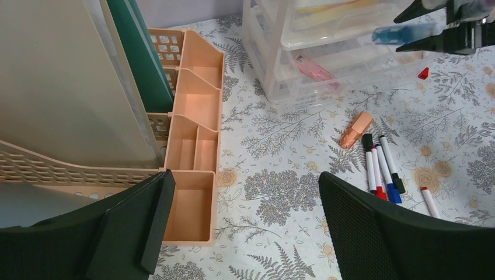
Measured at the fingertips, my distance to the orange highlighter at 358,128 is 35 centimetres.
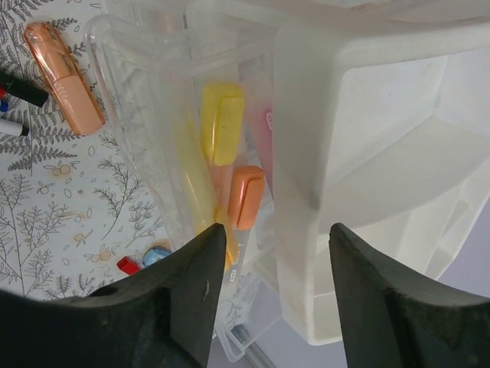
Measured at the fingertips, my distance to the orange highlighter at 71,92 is 21 centimetres.
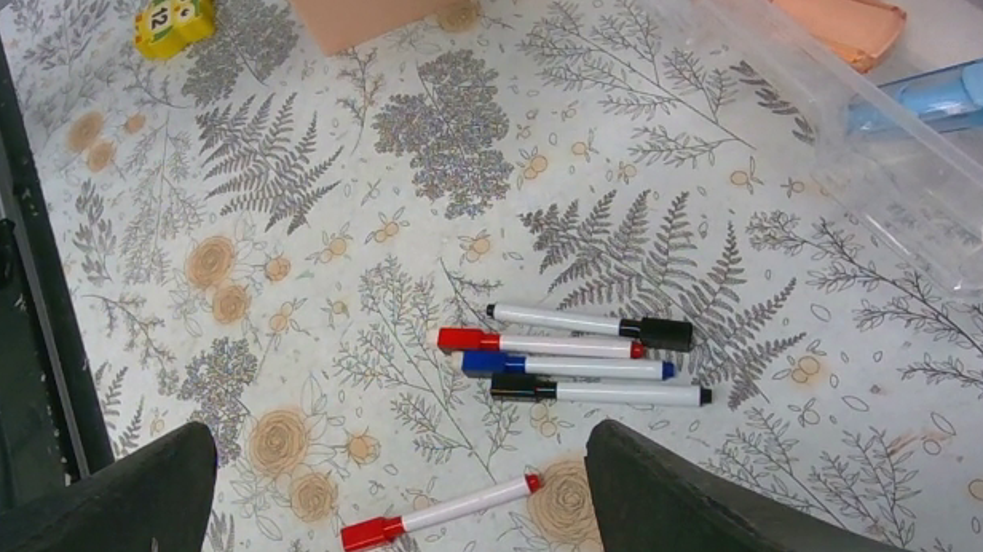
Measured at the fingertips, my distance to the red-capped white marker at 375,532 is 22 centimetres.
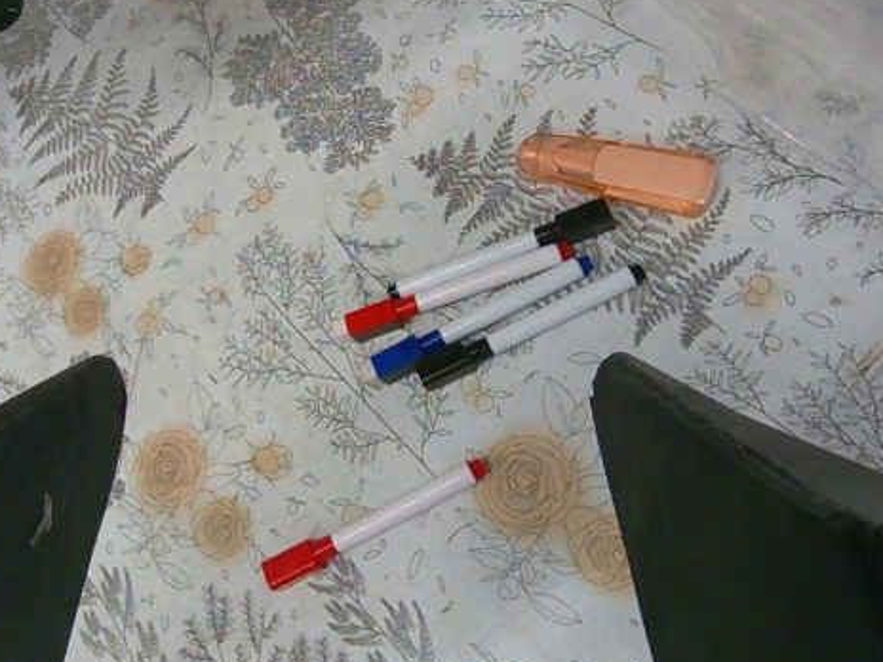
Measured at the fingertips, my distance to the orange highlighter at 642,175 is 24 centimetres.
